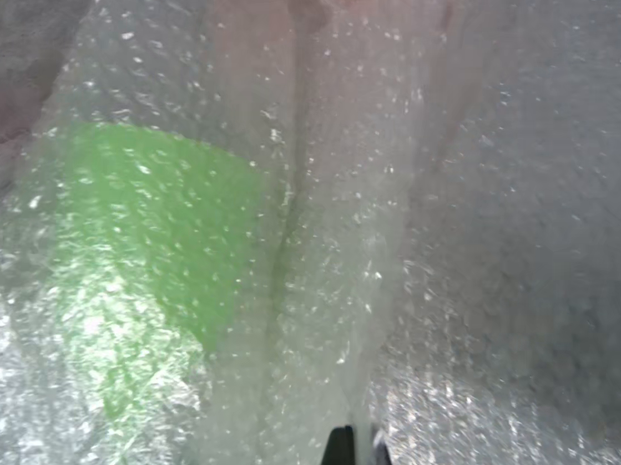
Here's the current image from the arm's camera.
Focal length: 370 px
Input: Please report the distance between the lens and point (563, 43). I need it in inches. Round it. Format: JSON
Output: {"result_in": 7}
Input: Is point (425, 338) farther from the camera than point (357, 450), or is it the other way around? Format: JSON
Output: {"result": "point (425, 338)"}
Input: Estimate how far from the lens point (482, 321) is. I need it in inches. Round it. Format: JSON
Output: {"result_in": 7}
Input: Which is nearer to the camera, would you say: point (511, 153) or point (76, 330)? Format: JSON
Output: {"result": "point (76, 330)"}
Input: Guess how far point (100, 226) is from the lens. I need it in inches. Round it. Format: JSON
Output: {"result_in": 5}
Input: If you measured straight from point (76, 330) to point (563, 43) with a ruler, what would you get? I need it in inches. Round it. Format: JSON
Output: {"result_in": 10}
